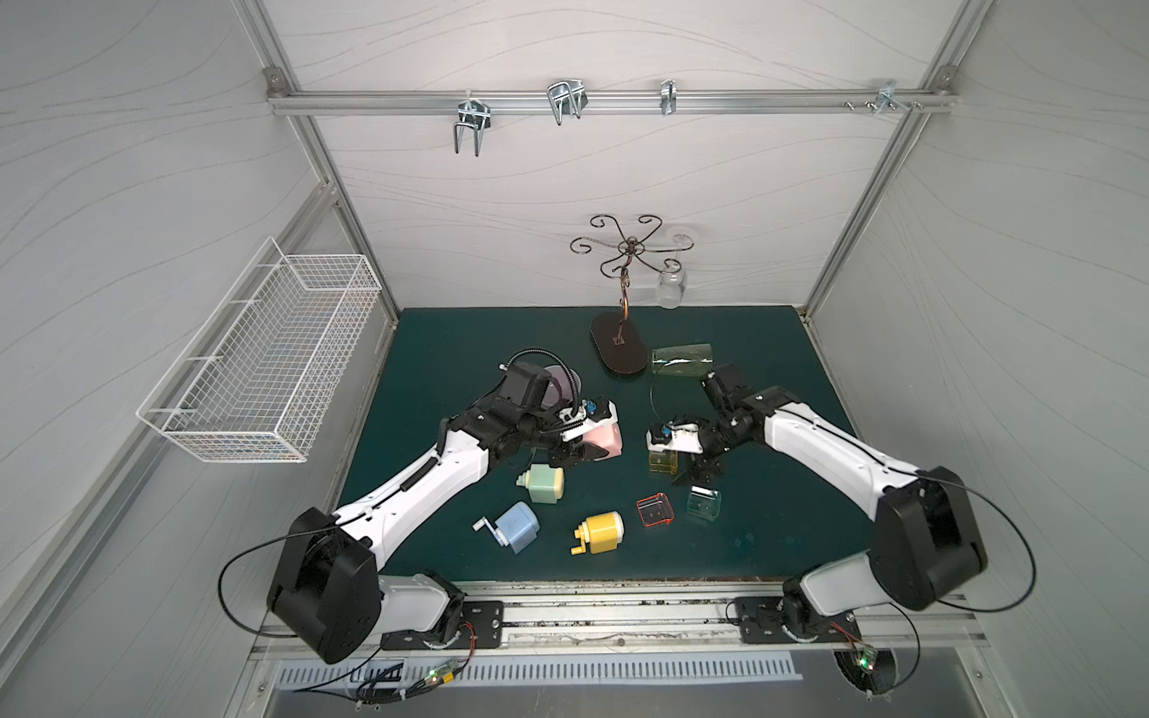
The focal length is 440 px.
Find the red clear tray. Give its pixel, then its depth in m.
(656, 510), 0.879 m
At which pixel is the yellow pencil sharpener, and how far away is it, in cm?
(599, 532), 77.4 cm
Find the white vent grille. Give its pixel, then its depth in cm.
(486, 672), 71.2 cm
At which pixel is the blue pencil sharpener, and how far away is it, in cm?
(519, 526), 78.4 cm
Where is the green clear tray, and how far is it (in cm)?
(702, 501), 91.7 cm
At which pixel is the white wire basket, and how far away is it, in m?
(263, 375), 0.699 m
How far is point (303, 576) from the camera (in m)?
0.422
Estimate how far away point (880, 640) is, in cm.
74.4
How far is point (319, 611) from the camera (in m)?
0.416
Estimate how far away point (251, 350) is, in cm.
69.9
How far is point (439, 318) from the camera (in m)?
1.226
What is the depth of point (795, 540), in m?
0.845
